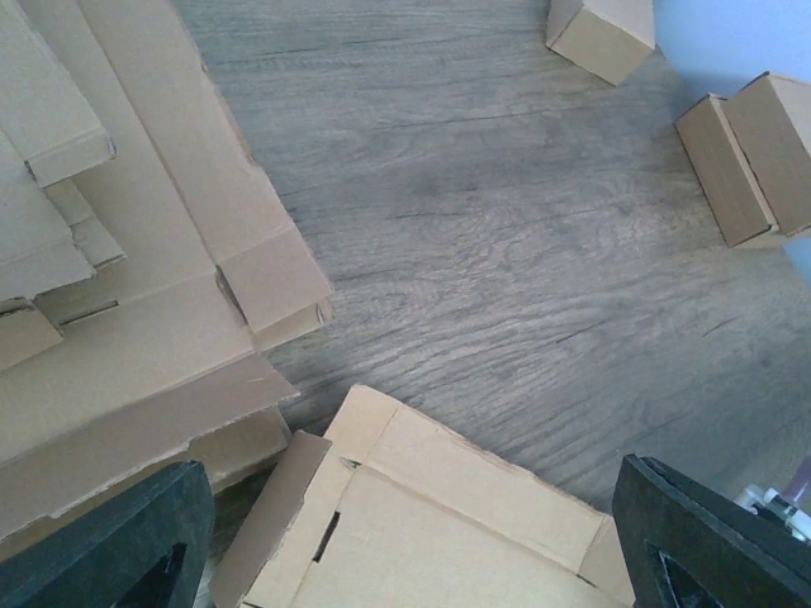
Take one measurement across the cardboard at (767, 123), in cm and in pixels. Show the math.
Physical span ~ 14.7 cm
Edges: (767, 72), (767, 204)
Apparent span = 204 - 72 = 132 px
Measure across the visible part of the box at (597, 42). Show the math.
Physical span ~ 12.1 cm
Edges: (546, 42), (654, 42)
Apparent span = 654 - 546 = 108 px
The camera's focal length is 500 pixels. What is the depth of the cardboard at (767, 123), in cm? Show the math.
Depth = focal length * physical span / apparent span = 500 * 14.7 / 132 = 55.7 cm
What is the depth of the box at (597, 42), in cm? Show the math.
Depth = focal length * physical span / apparent span = 500 * 12.1 / 108 = 56.0 cm
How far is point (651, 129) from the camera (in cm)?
61.1
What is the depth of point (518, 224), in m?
0.461
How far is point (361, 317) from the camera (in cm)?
36.4
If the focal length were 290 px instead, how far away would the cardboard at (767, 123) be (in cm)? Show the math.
Depth = focal length * physical span / apparent span = 290 * 14.7 / 132 = 32.3 cm
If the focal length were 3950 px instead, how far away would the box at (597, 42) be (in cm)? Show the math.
Depth = focal length * physical span / apparent span = 3950 * 12.1 / 108 = 442.5 cm
